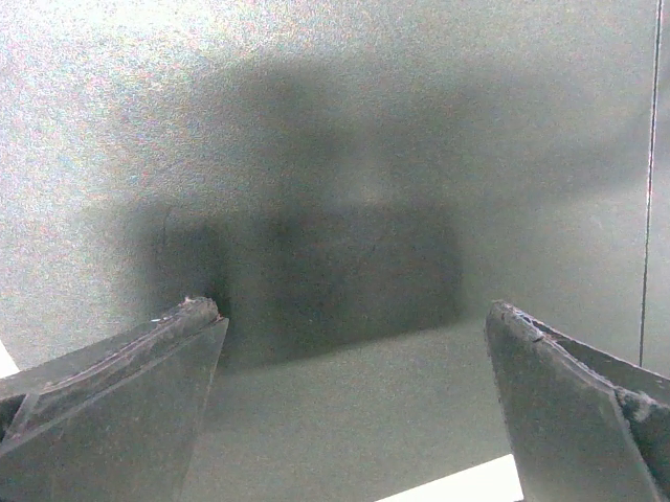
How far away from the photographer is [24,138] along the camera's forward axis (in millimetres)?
128

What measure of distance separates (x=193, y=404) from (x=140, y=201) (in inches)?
2.42

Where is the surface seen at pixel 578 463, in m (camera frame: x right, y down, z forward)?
(0.045, 0.040, 0.080)

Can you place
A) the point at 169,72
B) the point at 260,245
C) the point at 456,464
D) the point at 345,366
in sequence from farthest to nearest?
the point at 456,464
the point at 345,366
the point at 260,245
the point at 169,72

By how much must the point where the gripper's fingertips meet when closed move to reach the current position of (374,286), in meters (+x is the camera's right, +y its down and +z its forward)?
(0.009, -0.006, 0.013)

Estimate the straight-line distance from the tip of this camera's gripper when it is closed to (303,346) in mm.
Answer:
28

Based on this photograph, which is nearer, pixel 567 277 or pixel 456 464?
pixel 567 277

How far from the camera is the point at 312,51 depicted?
0.13m

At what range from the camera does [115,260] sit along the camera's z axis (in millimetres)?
144

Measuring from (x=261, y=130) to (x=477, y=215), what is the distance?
8.0cm

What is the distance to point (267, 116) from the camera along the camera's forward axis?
137mm

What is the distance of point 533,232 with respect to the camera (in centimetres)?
16.7

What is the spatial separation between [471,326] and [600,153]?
0.266 ft

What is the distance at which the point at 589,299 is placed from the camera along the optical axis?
0.600 feet

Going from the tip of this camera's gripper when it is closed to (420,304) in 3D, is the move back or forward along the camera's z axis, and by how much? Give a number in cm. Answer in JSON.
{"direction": "forward", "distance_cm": 1.9}

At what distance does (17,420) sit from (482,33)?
0.489 feet

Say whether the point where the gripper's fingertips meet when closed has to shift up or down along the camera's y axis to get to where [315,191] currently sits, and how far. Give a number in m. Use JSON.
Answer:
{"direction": "up", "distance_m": 0.038}

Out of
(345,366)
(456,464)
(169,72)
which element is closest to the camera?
(169,72)

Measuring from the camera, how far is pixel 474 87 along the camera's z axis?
14.5 cm

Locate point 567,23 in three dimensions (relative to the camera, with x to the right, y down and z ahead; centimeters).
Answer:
(7.6, -7.4, 14.3)

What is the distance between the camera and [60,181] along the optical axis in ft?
0.44

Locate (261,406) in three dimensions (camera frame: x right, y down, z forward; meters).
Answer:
(-0.027, 0.058, 0.171)

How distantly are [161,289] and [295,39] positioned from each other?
87 millimetres

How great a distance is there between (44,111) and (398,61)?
3.95 inches

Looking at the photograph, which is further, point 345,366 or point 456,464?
point 456,464

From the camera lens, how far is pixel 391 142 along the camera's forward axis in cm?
14.6

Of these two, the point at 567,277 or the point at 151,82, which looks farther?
the point at 567,277
